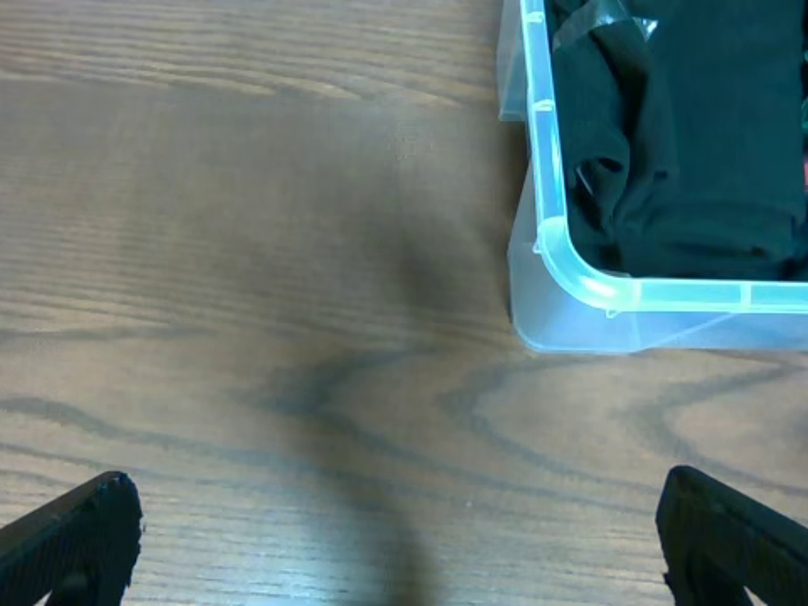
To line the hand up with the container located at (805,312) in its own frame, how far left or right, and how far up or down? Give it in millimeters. 161 mm to the right / 22 mm down
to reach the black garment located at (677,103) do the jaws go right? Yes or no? yes
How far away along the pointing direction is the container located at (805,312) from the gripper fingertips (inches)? 4.6 in
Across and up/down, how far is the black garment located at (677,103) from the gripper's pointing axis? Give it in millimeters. 127 mm to the right / 46 mm up
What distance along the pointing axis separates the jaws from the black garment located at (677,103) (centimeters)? 18.1 cm
